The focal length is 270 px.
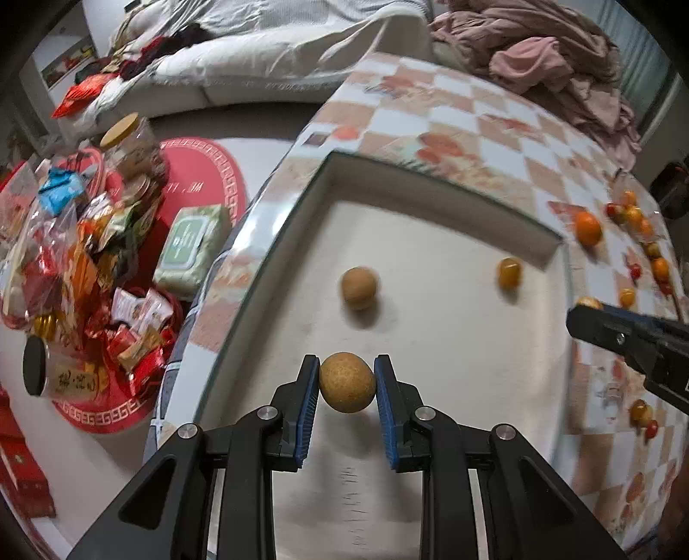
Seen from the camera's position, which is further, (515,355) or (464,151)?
(464,151)

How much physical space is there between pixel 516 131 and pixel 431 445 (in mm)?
420

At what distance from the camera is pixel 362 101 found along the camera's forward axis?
0.905ft

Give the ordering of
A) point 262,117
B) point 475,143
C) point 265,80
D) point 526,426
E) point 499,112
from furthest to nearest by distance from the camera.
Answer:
point 262,117 > point 265,80 > point 499,112 > point 475,143 > point 526,426

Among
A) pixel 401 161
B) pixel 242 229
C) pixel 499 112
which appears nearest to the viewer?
pixel 242 229

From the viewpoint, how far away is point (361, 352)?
16.0 cm

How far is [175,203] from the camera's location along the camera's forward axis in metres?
0.456

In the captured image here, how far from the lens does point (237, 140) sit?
1.028 metres

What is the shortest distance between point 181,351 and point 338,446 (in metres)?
0.127

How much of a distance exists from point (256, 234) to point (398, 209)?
115 mm

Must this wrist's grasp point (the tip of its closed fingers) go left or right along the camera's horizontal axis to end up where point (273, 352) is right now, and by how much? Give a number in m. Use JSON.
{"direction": "left", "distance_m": 0.046}

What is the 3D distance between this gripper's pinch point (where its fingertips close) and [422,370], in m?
0.055

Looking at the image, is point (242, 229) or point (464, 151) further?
point (464, 151)

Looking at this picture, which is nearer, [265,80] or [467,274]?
[467,274]

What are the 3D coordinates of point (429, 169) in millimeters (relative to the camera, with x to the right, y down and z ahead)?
(80, -121, 228)

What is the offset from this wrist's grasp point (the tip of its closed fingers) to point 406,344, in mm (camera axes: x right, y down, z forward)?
(37, -3, 32)

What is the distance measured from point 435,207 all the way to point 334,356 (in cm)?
15.2

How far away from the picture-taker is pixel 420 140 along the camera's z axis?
246 millimetres

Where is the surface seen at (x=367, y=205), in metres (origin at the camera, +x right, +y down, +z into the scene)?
(0.016, -0.072, 0.206)

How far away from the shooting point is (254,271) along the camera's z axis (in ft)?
0.606

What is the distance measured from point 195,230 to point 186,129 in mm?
1303

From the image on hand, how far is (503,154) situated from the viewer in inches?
9.84

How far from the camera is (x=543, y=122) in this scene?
302mm

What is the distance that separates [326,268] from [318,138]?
6.17 inches

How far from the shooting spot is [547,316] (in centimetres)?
16.9

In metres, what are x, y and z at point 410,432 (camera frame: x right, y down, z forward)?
(0.020, 0.043, 0.073)

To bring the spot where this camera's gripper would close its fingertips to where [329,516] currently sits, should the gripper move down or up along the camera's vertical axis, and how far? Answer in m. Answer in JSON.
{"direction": "down", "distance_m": 0.099}
